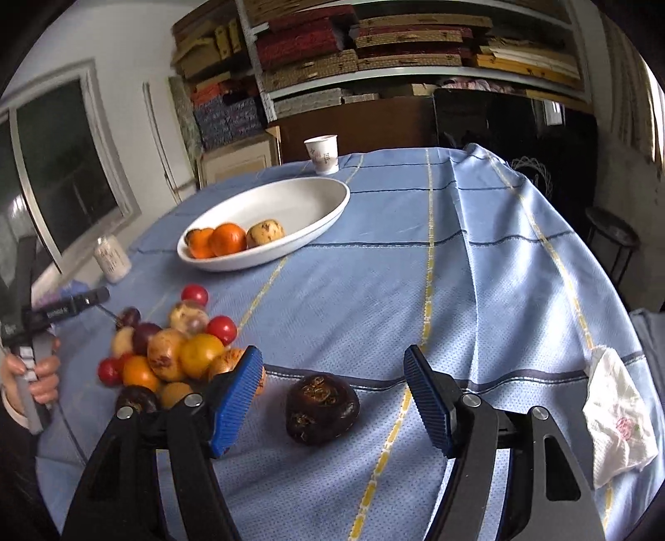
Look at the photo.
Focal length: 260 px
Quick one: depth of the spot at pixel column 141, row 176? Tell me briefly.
About 112.8 cm.
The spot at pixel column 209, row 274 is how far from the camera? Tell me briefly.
Roughly 30.5 cm from the viewpoint.
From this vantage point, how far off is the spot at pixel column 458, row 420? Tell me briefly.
Estimated at 6.6 cm.
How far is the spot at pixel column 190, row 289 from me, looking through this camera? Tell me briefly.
Looks like 24.0 cm.
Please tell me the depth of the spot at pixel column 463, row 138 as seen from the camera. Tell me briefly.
Somewhere near 96.7 cm.
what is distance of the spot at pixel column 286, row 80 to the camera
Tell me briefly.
106.5 cm from the camera.
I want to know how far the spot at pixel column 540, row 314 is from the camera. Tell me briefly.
Roughly 15.0 cm from the viewpoint.
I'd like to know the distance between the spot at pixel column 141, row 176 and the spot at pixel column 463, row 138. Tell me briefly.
Just about 180.1 cm.
